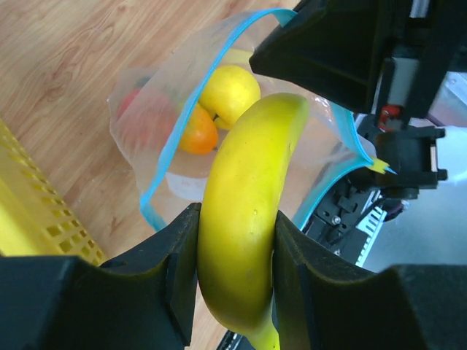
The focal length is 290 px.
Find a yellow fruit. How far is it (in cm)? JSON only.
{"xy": [249, 170], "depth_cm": 12.2}
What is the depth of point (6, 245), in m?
0.127
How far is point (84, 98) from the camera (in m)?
0.367
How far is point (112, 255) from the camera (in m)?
0.358
